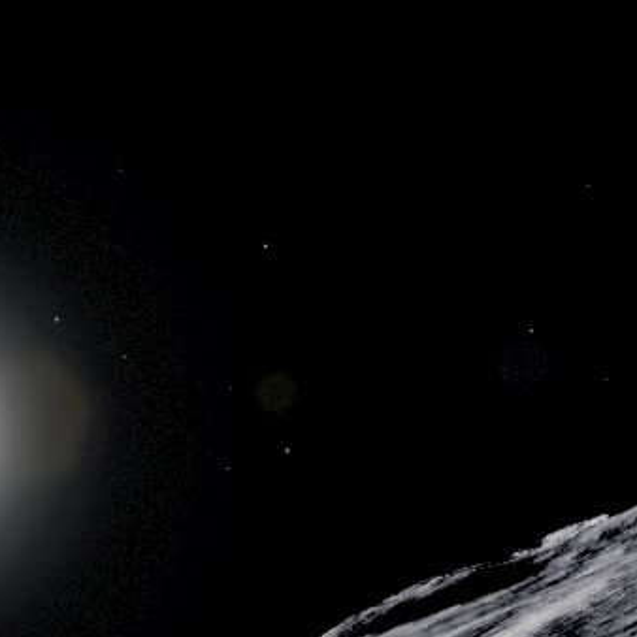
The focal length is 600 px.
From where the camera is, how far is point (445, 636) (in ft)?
186

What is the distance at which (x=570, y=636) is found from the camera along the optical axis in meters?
29.8

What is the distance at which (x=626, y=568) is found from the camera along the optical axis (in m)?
48.4

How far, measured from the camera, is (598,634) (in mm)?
27808

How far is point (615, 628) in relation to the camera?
27.6m
